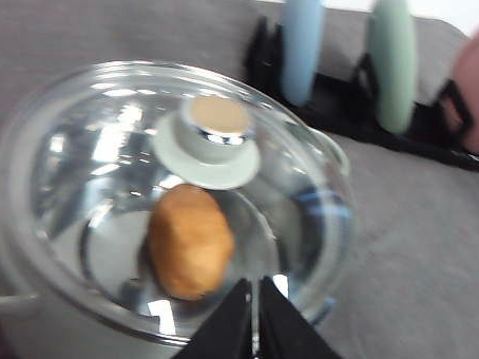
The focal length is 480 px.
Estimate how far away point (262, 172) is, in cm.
43.2
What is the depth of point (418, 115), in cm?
76.3
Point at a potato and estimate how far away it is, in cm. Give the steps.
Pixel: (190, 240)
Edge pixels: (170, 190), (208, 292)
Size in the image = sqrt((208 - 170)**2 + (292 - 190)**2) = 109 px
True size ~ 8.0 cm
Distance = focal length * true size / size in the image = 480 * 8.0 / 109 = 35.2 cm
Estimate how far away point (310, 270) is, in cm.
33.5
